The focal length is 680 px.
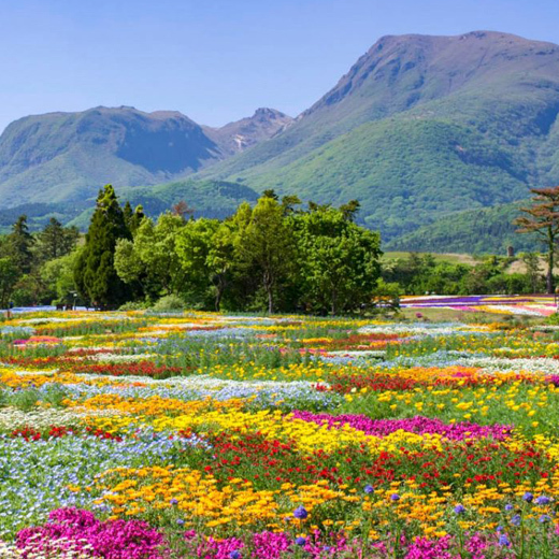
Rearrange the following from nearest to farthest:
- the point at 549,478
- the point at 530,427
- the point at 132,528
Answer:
the point at 132,528
the point at 549,478
the point at 530,427

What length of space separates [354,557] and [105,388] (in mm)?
11169

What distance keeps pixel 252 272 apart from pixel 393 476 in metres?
45.4

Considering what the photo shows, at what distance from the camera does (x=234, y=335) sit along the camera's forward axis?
28.2 m

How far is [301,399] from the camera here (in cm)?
1394

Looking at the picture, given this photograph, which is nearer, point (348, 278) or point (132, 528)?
point (132, 528)

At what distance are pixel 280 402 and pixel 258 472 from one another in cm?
492

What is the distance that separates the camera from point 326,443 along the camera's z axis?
1001cm

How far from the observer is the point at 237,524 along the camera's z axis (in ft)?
22.0

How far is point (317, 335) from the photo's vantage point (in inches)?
1105

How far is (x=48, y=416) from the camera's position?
12.7 m

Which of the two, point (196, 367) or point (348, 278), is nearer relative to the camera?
point (196, 367)

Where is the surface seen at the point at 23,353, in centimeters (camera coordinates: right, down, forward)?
(-923, 265, 2457)

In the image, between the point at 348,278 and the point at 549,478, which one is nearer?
the point at 549,478

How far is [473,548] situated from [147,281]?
56997 millimetres

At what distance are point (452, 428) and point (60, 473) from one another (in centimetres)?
590

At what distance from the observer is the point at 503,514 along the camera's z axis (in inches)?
273

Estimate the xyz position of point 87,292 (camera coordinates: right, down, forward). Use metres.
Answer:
(-17.80, 1.25, 63.39)

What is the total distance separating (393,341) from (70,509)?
18579 millimetres

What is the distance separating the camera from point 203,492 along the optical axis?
7813 mm

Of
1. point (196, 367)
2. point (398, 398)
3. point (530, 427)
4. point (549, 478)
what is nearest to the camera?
point (549, 478)

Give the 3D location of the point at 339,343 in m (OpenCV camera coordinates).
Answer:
(2.19, 2.36, 25.13)

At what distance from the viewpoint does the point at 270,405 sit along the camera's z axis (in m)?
13.7
